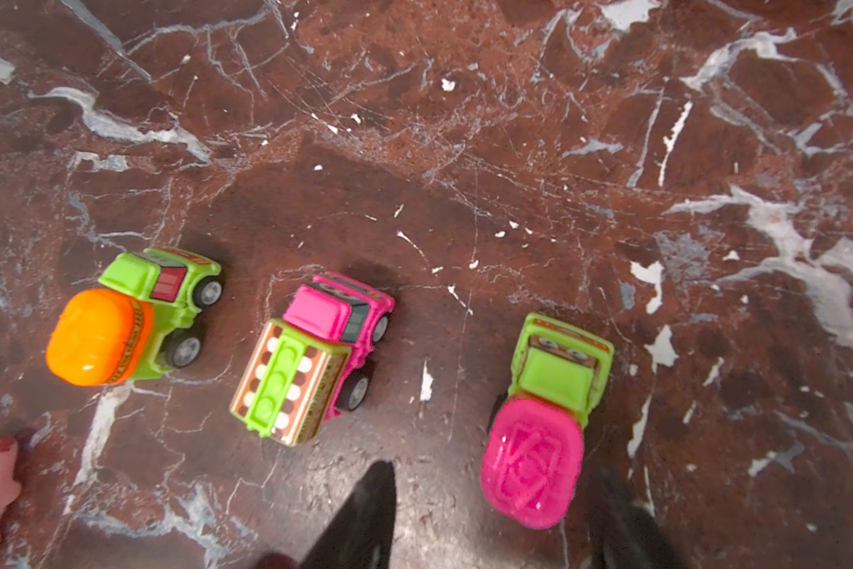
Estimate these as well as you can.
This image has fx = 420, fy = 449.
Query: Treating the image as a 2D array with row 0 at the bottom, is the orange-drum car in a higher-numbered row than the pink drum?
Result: yes
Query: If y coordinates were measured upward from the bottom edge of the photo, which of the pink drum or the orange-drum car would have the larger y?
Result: the orange-drum car
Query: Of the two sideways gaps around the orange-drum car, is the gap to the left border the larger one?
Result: no
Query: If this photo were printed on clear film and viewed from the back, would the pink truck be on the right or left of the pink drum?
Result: right
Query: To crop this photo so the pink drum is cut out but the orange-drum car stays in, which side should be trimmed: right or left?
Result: right
